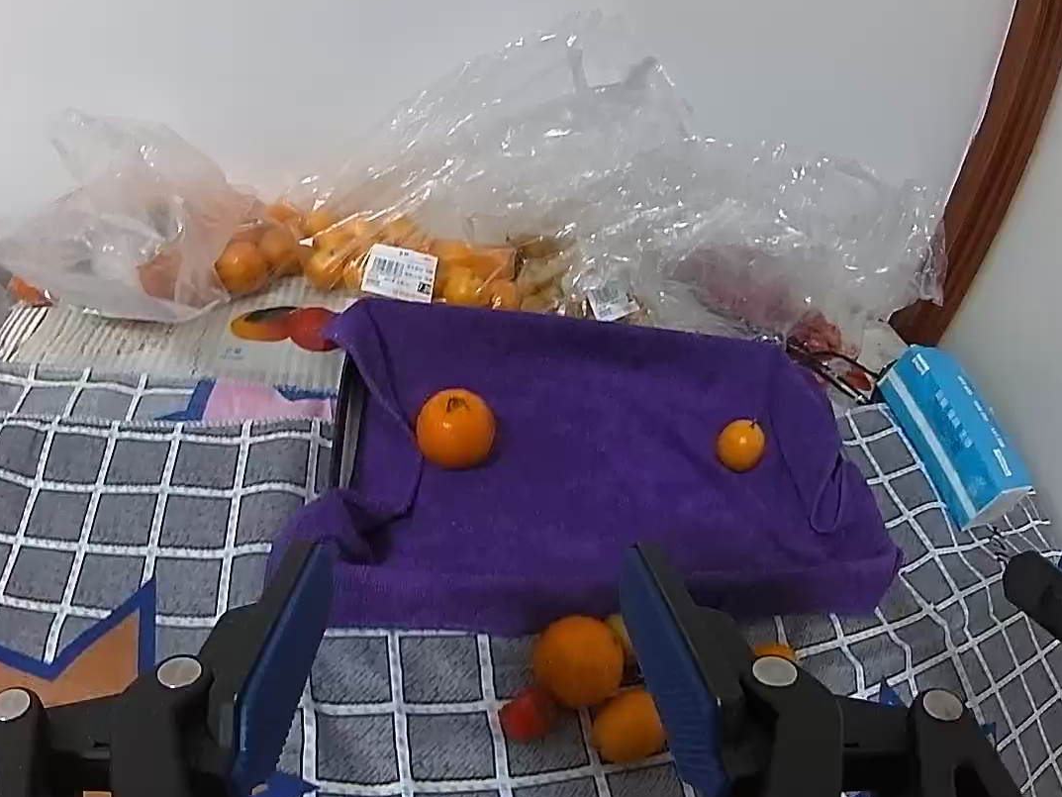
How much jaw opening does the large orange located at (455, 427) require?
=> roughly 4 cm
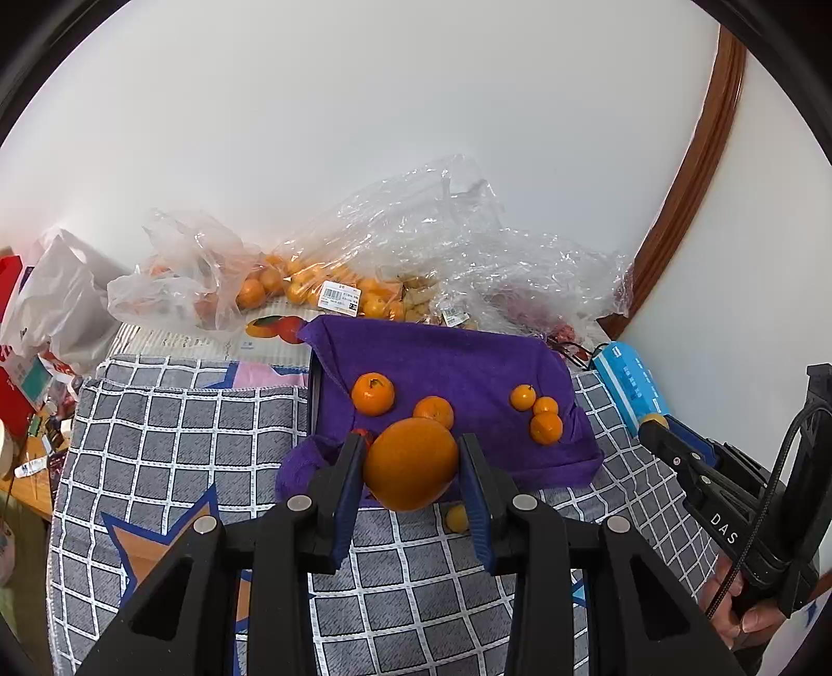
How much jaw opening does the big orange located at (411, 463) require?
=> roughly 3 cm
